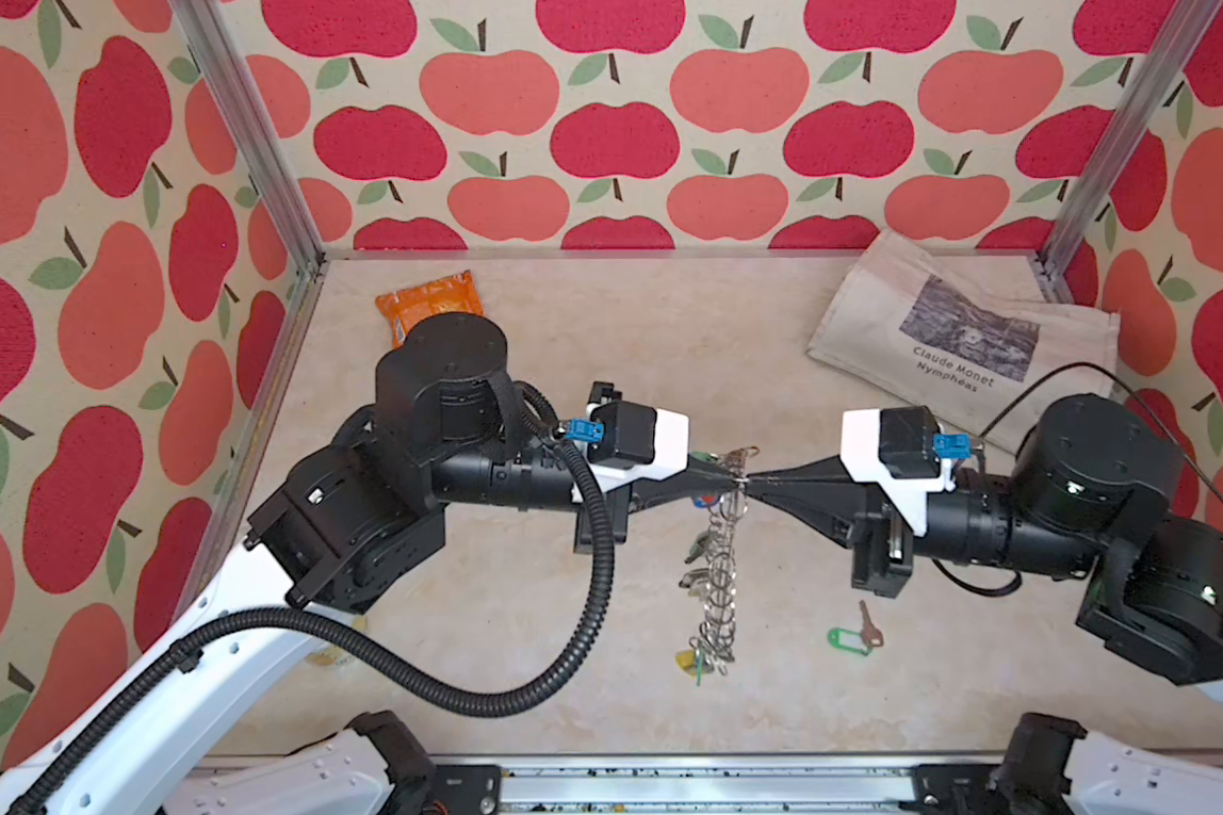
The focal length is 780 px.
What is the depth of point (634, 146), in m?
1.14
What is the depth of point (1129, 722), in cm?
79.9
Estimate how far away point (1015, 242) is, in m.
1.27
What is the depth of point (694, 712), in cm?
81.1
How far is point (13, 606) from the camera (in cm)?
69.0
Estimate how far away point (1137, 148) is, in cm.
107.6
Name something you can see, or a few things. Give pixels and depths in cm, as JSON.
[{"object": "green tag with silver key", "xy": [862, 641], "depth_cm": 85.0}]
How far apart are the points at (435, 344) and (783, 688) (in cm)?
60.8
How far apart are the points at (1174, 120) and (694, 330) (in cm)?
67.9
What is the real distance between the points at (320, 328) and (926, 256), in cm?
91.7
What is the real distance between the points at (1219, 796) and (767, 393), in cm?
62.7
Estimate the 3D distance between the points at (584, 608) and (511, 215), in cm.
95.9
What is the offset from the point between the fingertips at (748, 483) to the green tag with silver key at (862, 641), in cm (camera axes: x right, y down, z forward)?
17.1, 24.0, 33.6
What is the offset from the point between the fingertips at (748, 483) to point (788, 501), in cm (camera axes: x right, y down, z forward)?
2.6, 1.2, -0.1
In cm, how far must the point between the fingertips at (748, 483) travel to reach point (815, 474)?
4.7
